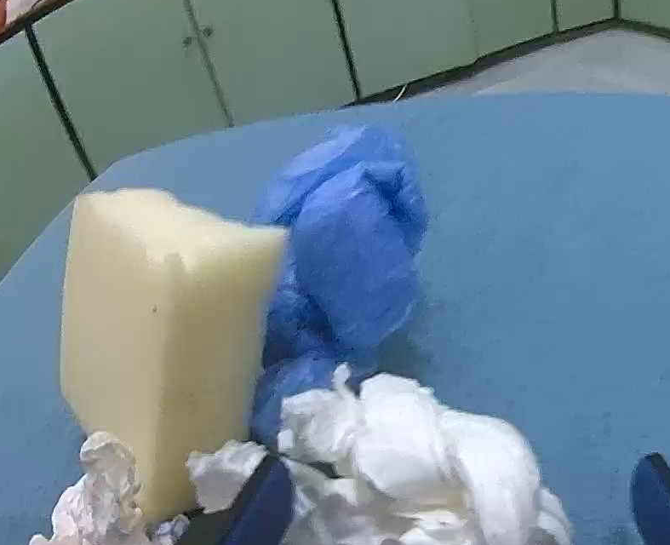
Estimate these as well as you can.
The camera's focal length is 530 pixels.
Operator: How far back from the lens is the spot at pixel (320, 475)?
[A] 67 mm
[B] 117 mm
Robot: B
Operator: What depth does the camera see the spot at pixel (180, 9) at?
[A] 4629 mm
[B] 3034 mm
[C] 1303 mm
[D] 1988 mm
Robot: C
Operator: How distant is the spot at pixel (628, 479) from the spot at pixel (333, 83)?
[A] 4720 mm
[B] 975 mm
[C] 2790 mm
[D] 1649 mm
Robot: D
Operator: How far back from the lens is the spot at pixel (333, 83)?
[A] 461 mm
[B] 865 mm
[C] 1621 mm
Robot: C
